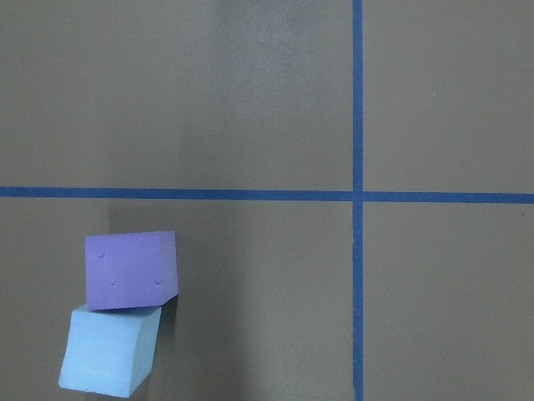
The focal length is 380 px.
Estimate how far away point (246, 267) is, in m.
0.378
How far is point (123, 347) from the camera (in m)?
0.306
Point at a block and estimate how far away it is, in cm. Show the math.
Location: (108, 358)
Endpoints: (68, 340), (152, 354)
Apparent size = √((152 - 68)² + (354 - 340)²) = 85 px
Physical size ≈ 7.3 cm
Distance from the camera = focal length × physical size / apparent size = 380 × 7.3 / 85 = 32.6 cm
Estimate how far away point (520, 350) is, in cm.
37.6
